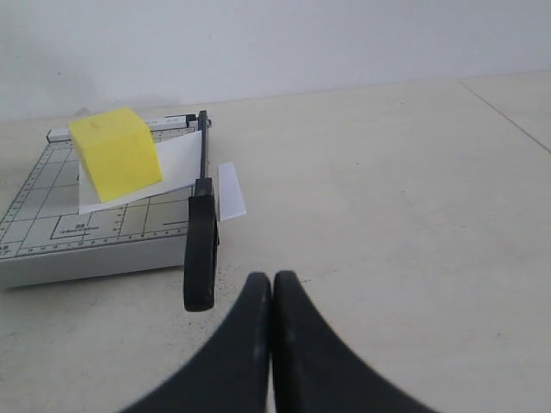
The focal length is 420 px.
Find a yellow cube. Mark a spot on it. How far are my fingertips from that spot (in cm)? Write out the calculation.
Where the fingertips would meet: at (272, 301), depth ≈ 12.0 cm
Yellow cube: at (114, 141), depth ≈ 37.6 cm
Ahead = object depth − fingertip depth = 37.6 − 12.0 = 25.6 cm
Right of the fingertips ≈ -14.1 cm
Down from the fingertips ≈ -7.3 cm
Total distance = √(ahead² + right² + down²) = √(25.6² + (-14.1)² + (-7.3)²) = 30.1 cm
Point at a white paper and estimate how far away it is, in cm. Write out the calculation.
Position in the image: (232, 202)
Opposite edges: (220, 192), (240, 189)
Span in pixels = √((240 − 220)² + (192 − 189)²) = 20 px
Real span ≈ 2.3 cm
Depth = focal length × real span ÷ span in pixels = 420 × 2.3 ÷ 20 = 48.3 cm
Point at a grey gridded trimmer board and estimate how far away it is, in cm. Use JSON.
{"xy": [50, 243], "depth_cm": 35.6}
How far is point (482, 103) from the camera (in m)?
0.60
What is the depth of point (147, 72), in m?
0.63
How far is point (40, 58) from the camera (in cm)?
60.2
